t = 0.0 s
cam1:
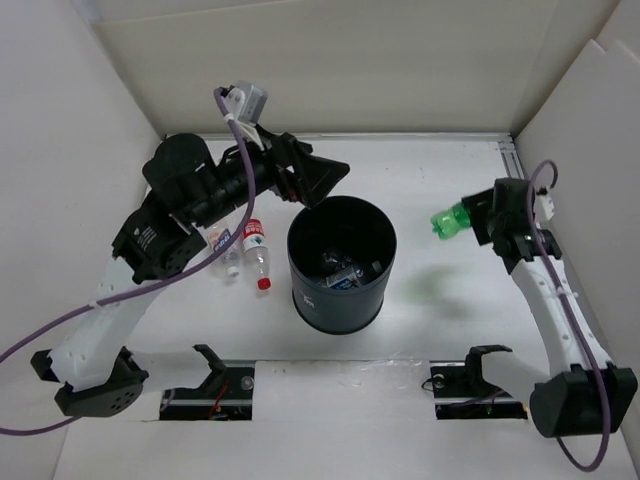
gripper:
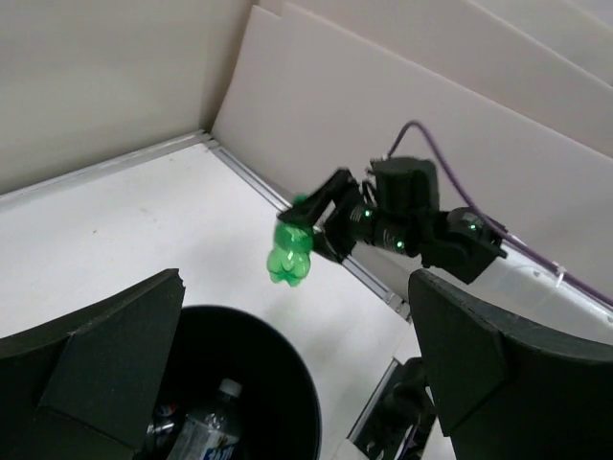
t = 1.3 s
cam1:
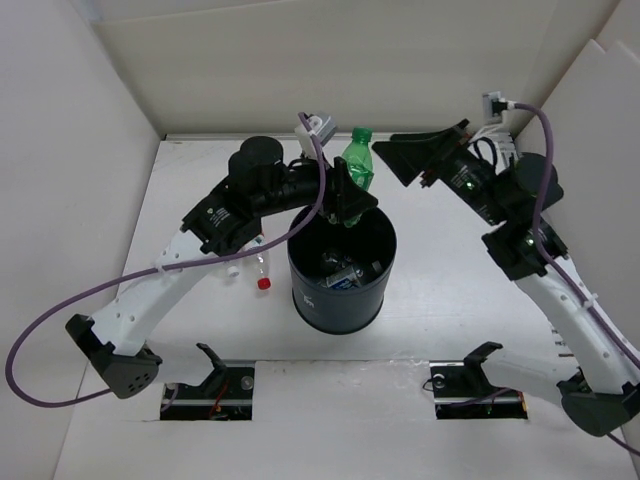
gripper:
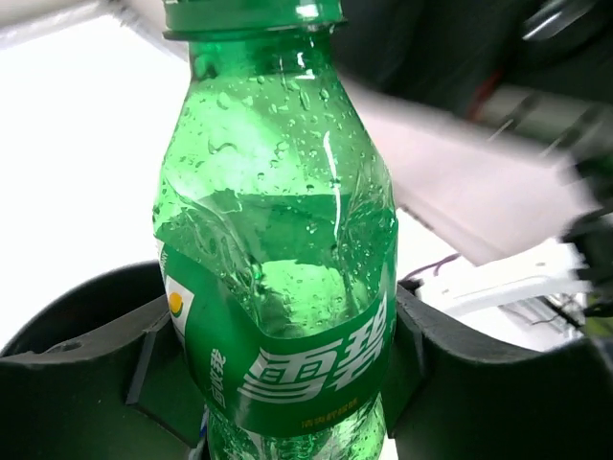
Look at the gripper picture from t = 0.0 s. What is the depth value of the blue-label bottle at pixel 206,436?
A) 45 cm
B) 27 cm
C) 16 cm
A
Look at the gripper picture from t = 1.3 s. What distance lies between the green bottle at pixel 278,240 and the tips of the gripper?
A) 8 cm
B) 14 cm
A
